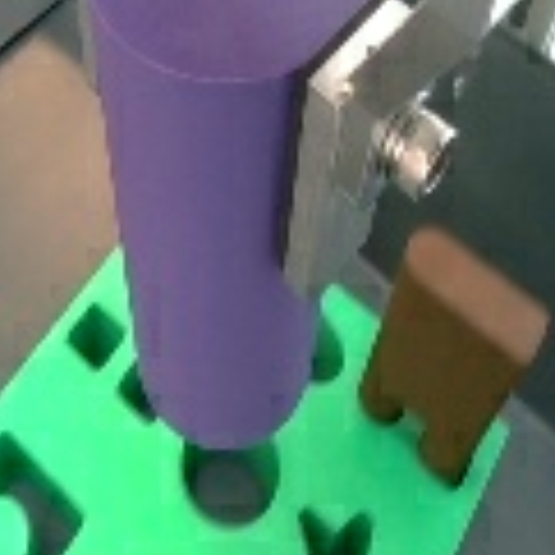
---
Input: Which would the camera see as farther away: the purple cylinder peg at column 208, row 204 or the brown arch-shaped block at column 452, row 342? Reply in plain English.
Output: From the camera's viewpoint, the farther of the purple cylinder peg at column 208, row 204 and the brown arch-shaped block at column 452, row 342 is the brown arch-shaped block.
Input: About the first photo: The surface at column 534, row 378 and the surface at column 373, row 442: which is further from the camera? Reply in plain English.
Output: Between the surface at column 534, row 378 and the surface at column 373, row 442, the one lying at greater depth is the surface at column 534, row 378.
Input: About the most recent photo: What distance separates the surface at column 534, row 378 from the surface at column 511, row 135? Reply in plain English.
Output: Measured in 3D, the distance from the surface at column 534, row 378 to the surface at column 511, row 135 is 12.4 cm.
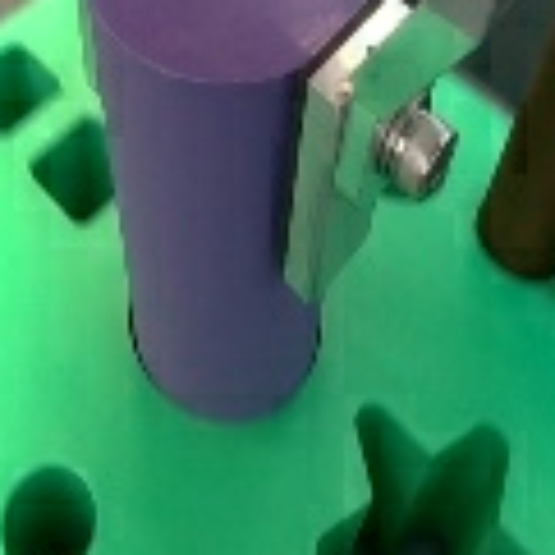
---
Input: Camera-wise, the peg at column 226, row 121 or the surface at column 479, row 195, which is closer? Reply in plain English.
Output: Of the two, the peg at column 226, row 121 and the surface at column 479, row 195, the one nearest the camera is the peg at column 226, row 121.
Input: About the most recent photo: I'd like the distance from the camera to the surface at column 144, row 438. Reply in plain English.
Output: From where the picture was taken, the surface at column 144, row 438 is about 17.5 cm away.
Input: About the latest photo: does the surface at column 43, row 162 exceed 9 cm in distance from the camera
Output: Yes
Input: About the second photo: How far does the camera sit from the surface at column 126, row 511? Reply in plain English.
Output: The surface at column 126, row 511 has a depth from the camera of 16.5 cm.
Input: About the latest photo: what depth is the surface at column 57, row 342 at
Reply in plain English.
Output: The depth at the surface at column 57, row 342 is 18.4 cm.
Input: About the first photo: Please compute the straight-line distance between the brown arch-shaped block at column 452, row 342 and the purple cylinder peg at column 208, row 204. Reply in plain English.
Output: distance from the brown arch-shaped block at column 452, row 342 to the purple cylinder peg at column 208, row 204 is roughly 22.5 cm
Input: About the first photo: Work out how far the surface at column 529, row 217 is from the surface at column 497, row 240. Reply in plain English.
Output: The vector from the surface at column 529, row 217 to the surface at column 497, row 240 has a length of 2.5 cm.
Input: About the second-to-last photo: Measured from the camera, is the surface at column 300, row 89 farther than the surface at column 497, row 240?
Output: No
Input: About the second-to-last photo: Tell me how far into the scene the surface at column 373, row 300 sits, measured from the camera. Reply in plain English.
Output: Relative to the camera, the surface at column 373, row 300 sits at a depth of 49.4 cm.
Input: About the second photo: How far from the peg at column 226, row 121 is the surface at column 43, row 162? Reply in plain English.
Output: The Euclidean distance from the surface at column 43, row 162 to the peg at column 226, row 121 measures 12.1 cm.
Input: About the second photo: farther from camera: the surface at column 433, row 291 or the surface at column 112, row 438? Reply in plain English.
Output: Of the surface at column 433, row 291 and the surface at column 112, row 438, the more remote from the camera is the surface at column 433, row 291.
